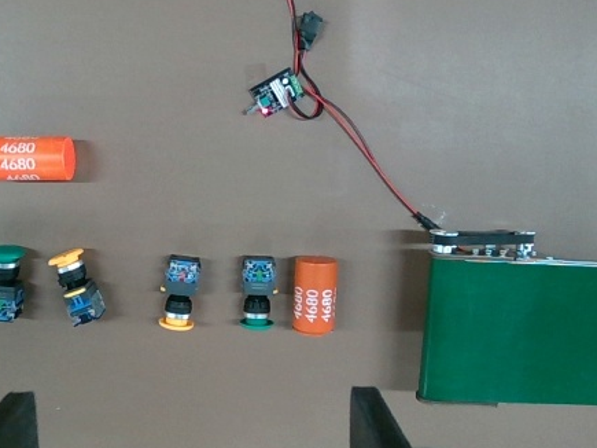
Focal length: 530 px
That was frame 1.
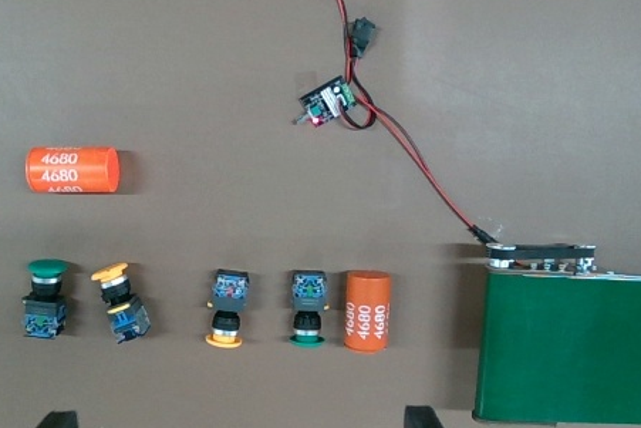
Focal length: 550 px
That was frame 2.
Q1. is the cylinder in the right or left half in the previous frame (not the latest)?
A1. left

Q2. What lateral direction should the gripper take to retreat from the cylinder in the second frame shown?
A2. right

